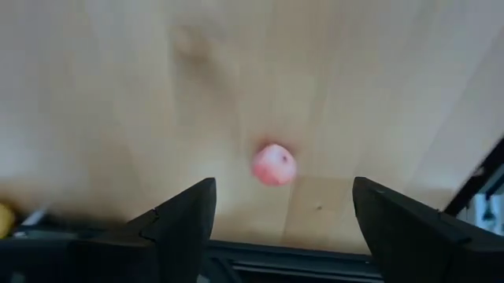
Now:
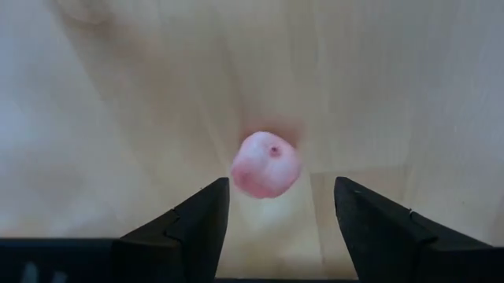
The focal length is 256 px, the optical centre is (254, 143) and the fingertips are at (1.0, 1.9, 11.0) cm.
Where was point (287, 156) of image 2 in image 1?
[291, 163]
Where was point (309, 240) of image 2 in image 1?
[279, 217]
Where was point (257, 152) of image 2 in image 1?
[275, 158]
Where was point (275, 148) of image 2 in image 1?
[284, 157]
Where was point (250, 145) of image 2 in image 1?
[271, 153]
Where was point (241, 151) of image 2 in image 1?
[264, 156]
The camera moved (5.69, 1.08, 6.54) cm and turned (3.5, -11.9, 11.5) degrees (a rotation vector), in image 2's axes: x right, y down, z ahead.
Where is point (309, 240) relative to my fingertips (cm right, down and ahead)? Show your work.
Match in image 1: (279, 217)
Lens distortion: small
Without the rotation = (279, 217) rotated by (-3.5, 11.9, -11.5) degrees = (353, 226)
Disparity in x = 353 - 309 = 44 px
Pixels from centre = 353 - 254 = 99 px
Depth = (focal length × move right - pixels from centre × move ahead) / disparity = (256 × 5.69 - 99 × 6.54) / 44 = (1456.64 - 647.46) / 44 = 809.18 / 44 = 18.4 cm
Right of the camera = (x - centre x) × depth / focal length = (309 - 254) × 18.4 / 256 = 4.0 cm
Down from the camera = (y - centre y) × depth / focal length = (240 - 143) × 18.4 / 256 = 7.0 cm
Offset = (right, down, depth) - fingertips = (4.0, 7.0, 18.4) - (1.0, 1.9, 11.0) = (3.0, 5.1, 7.4) cm
Is that point where the fingertips would close? no
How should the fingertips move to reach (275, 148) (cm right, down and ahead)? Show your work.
Match in image 1: (284, 157)
Lens distortion: small
Without the rotation = (284, 157) rotated by (-3.5, 11.9, -11.5) degrees = (344, 162)
Disparity in x = 344 - 275 = 69 px
Pixels from centre = 344 - 254 = 90 px
Depth = (focal length × move right - pixels from centre × move ahead) / disparity = (256 × 5.69 - 90 × 6.54) / 69 = (1456.64 - 588.6) / 69 = 868.04 / 69 = 12.6 cm
Right of the camera = (x - centre x) × depth / focal length = (275 - 254) × 12.6 / 256 = 1.0 cm
Down from the camera = (y - centre y) × depth / focal length = (148 - 143) × 12.6 / 256 = 0.2 cm
Offset = (right, down, depth) - fingertips = (1.0, 0.2, 12.6) - (1.0, 1.9, 11.0) = (0.0, -1.7, 1.6) cm
Is that point where the fingertips would close? no
